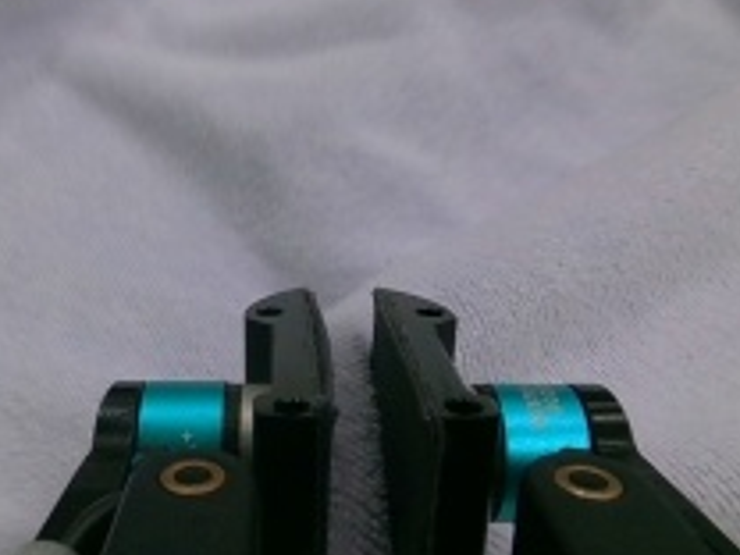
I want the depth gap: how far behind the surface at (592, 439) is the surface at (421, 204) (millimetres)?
108 mm
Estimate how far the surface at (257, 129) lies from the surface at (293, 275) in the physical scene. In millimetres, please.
46 mm
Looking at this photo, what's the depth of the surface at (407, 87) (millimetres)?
216 mm
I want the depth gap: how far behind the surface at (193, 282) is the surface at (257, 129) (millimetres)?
30 mm
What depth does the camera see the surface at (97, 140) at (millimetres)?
188 mm
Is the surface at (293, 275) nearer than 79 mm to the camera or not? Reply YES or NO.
NO
